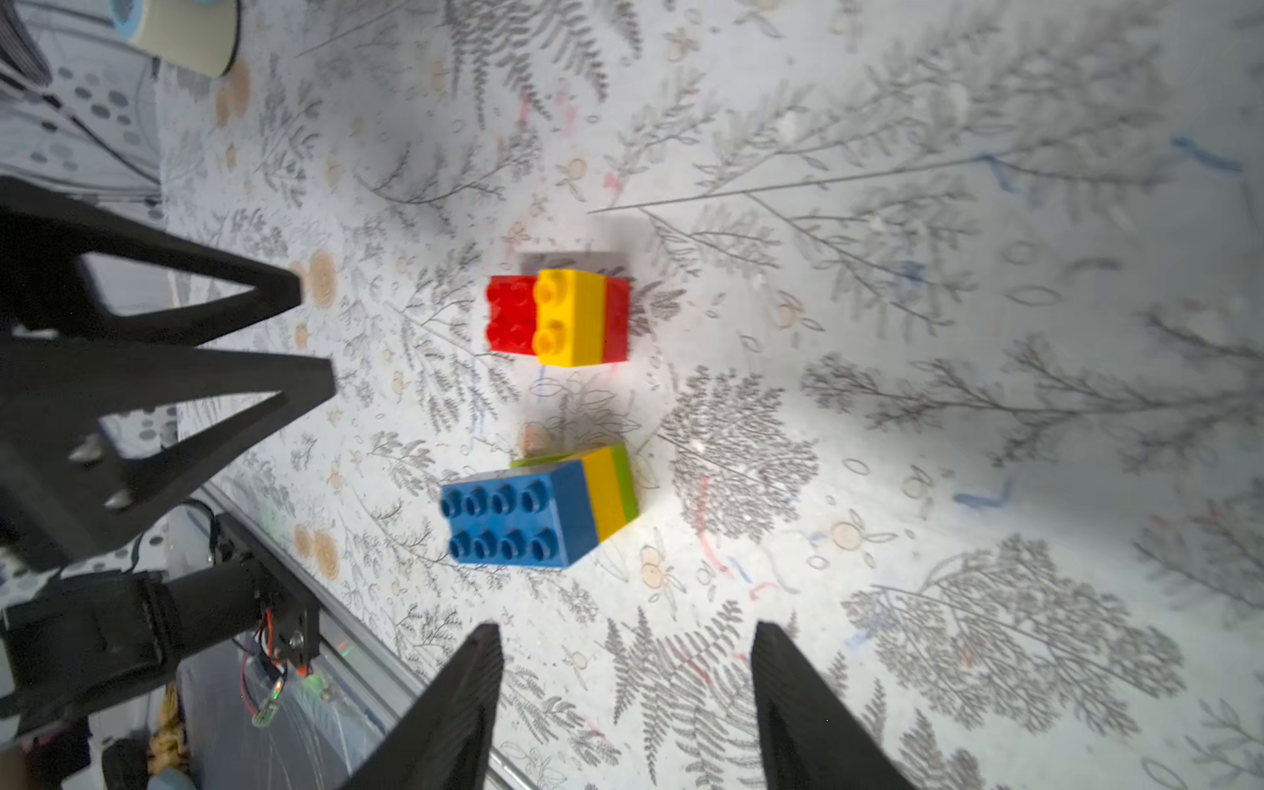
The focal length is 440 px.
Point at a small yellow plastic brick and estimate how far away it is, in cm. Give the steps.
Pixel: (568, 341)
Edges: (536, 317), (604, 319)
Size in pixels = sqrt((604 - 536)**2 + (319 - 317)**2) = 68 px
Actual size ~ 2.5 cm
Depth = focal length * actual size / size in pixels = 440 * 2.5 / 68 = 16.2 cm
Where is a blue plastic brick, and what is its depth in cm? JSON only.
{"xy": [520, 514], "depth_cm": 16.2}
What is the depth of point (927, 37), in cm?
12.4
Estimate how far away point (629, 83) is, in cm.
17.4
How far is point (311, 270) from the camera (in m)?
0.323
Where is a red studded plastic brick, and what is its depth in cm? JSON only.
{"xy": [511, 324], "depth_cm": 19.3}
